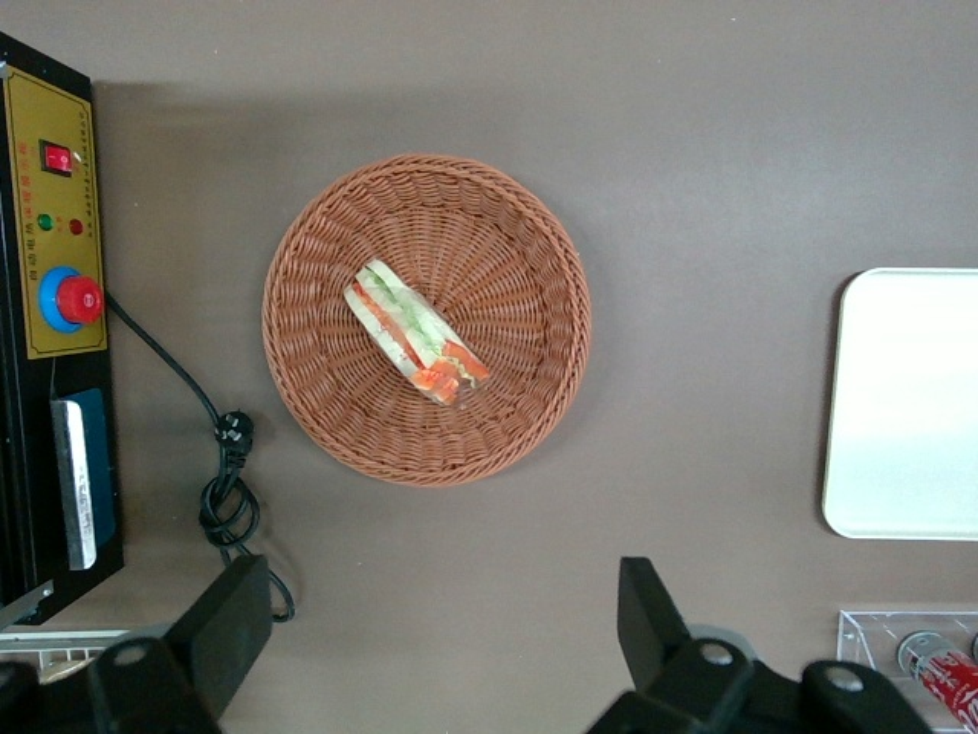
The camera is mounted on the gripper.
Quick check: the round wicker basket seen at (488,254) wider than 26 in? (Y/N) N
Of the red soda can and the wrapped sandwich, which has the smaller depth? wrapped sandwich
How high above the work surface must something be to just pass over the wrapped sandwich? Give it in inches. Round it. 5
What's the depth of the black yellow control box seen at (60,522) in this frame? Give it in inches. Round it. 20
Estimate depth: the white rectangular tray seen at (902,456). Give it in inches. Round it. 23
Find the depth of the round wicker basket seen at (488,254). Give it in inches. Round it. 22
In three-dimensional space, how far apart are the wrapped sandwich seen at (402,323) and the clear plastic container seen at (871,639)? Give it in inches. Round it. 23
